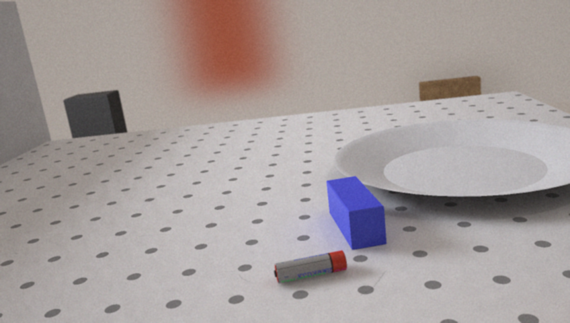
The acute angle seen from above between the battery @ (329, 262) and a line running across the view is 11°.
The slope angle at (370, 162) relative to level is 21°.
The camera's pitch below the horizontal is 16°.
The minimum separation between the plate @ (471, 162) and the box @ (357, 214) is 0.008 meters.
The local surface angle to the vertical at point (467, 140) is 69°.
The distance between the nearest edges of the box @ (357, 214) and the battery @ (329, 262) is 0.022 meters.
